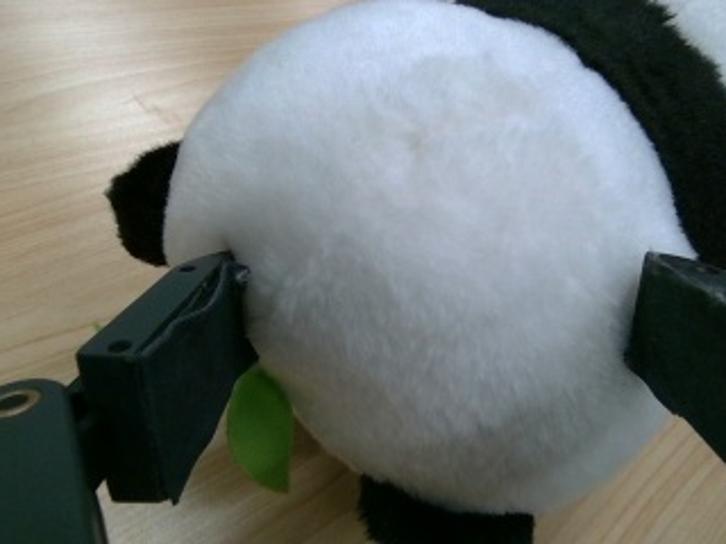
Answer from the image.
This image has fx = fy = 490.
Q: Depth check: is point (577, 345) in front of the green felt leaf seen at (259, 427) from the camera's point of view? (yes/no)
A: yes
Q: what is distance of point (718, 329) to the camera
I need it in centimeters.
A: 6.9
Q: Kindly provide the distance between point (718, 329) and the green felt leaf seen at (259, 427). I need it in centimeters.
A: 9.4
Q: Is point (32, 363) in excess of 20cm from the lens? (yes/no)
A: no
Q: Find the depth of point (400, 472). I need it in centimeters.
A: 9.7
